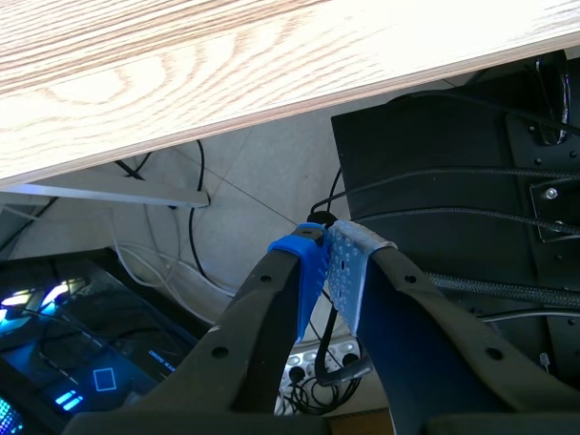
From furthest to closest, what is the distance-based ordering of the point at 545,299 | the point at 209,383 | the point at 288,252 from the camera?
the point at 545,299, the point at 288,252, the point at 209,383

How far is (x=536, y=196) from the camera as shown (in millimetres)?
331

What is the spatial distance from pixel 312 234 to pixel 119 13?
0.13 metres

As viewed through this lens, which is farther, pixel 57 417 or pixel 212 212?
pixel 212 212

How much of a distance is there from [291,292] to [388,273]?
0.03 metres

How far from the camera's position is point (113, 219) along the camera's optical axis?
0.95 meters

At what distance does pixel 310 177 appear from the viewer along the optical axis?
869mm

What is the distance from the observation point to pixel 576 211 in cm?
32.5

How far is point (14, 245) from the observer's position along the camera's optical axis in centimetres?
100.0

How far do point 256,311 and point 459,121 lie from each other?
0.34 metres

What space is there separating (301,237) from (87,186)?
43.7cm

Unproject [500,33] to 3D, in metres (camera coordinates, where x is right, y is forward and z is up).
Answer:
(0.079, 0.140, 0.070)

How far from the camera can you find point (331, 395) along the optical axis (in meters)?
0.86

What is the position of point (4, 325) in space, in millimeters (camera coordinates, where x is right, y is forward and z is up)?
(-539, 707, -205)

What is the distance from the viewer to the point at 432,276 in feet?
1.08

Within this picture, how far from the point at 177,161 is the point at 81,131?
0.78m

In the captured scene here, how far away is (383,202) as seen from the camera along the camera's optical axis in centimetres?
36.6

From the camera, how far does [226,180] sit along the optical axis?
35.56 inches

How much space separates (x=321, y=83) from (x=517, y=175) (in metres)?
0.28

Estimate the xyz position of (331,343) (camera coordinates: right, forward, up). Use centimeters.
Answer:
(9.2, 82.3, -28.0)

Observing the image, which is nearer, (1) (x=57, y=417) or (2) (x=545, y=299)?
(2) (x=545, y=299)

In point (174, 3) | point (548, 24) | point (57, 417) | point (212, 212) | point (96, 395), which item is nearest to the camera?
point (548, 24)

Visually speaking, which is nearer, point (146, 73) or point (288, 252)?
point (288, 252)
